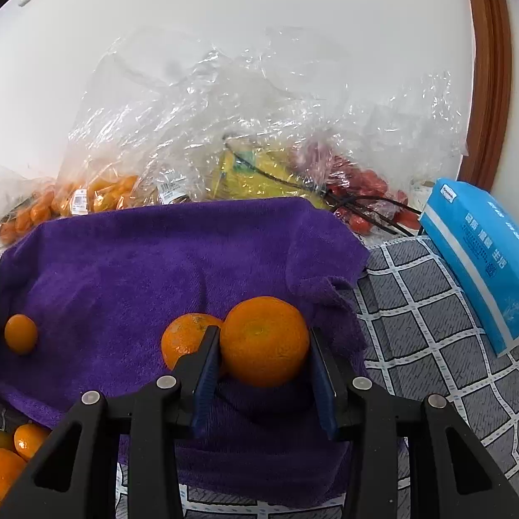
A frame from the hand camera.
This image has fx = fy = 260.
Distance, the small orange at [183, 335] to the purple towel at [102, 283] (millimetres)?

129 millimetres

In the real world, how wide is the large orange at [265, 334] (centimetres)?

3.7 centimetres

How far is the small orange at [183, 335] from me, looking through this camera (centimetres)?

13.1 centimetres

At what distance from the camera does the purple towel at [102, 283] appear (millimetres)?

203 millimetres

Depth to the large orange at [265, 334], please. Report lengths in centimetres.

10.1 centimetres

